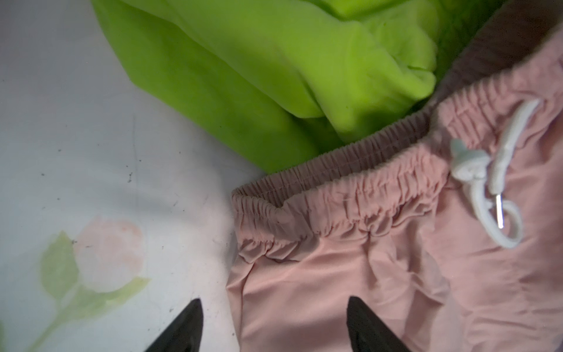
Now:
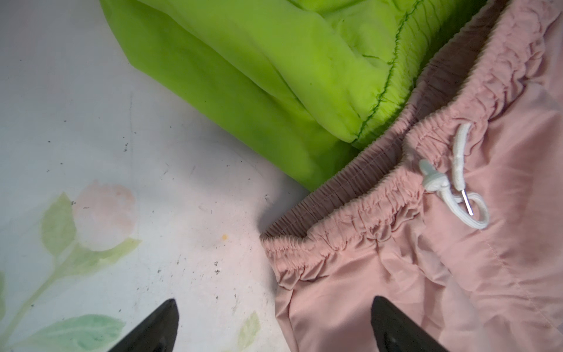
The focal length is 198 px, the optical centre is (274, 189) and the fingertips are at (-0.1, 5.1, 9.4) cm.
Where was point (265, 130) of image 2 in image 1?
[287, 156]
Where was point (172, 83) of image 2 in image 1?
[181, 105]
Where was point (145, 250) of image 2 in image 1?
[154, 289]
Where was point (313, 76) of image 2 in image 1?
[350, 96]
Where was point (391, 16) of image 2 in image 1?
[436, 18]
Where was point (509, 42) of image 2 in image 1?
out of view
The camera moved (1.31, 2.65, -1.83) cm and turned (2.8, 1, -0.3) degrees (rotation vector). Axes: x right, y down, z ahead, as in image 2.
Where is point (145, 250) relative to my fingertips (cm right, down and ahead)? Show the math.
In image 1: (154, 289)
Lens distortion: small
Corrected for the turn = (154, 289) rotated by (-2.8, -1, 0.3) degrees = (145, 302)
Disparity in y = 302 - 250 = 52 px
Pixels from centre = 302 - 189 = 113 px
Depth = (focal length * move down - pixels from centre * move ahead) / disparity = (198 * 2.65 - 113 * (-1.83)) / 52 = (524.7 - (-206.79)) / 52 = 731.49 / 52 = 14.1 cm
Right of the camera ≈ -9.2 cm
Down from the camera ≈ 4.0 cm
Offset = (right, down, depth) - fingertips = (-9.2, 4.0, 14.1) - (-0.1, 5.1, 9.4) = (-9.1, -1.1, 4.7) cm
Would the fingertips close on that exact spot? no
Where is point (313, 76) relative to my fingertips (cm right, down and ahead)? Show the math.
In image 1: (350, 96)
Lens distortion: small
Corrected for the turn = (350, 96) rotated by (-2.8, -1, 0.3) degrees = (345, 108)
Disparity in x = 345 - 313 = 32 px
Pixels from centre = 345 - 274 = 71 px
Depth = (focal length * move right - pixels from centre * move ahead) / disparity = (198 * 1.31 - 71 * (-1.83)) / 32 = (259.38 - (-129.93)) / 32 = 389.31 / 32 = 12.2 cm
Right of the camera ≈ 2.4 cm
Down from the camera ≈ -6.6 cm
Offset = (right, down, depth) - fingertips = (2.4, -6.6, 12.2) - (-0.1, 5.1, 9.4) = (2.5, -11.7, 2.8) cm
Would the fingertips close on that exact spot? no
